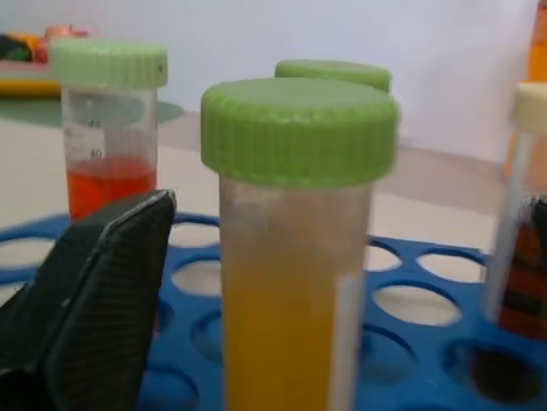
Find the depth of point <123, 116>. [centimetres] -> 15.2
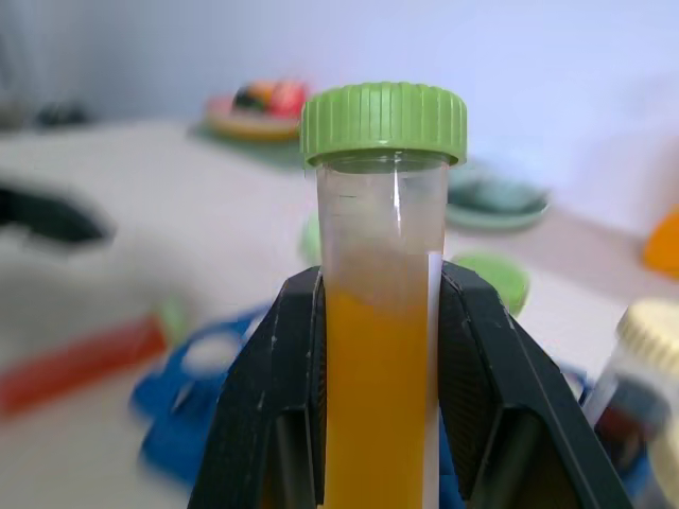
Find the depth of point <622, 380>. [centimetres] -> 16.1
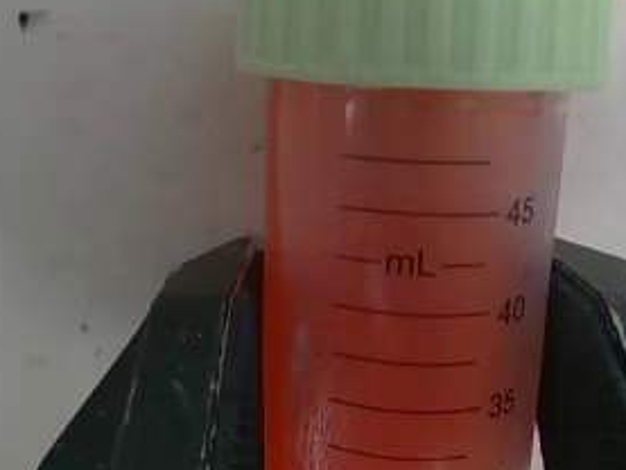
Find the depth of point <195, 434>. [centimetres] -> 6.7
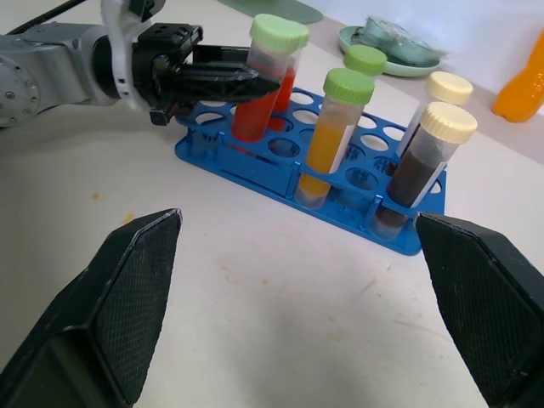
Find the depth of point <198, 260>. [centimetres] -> 24.5
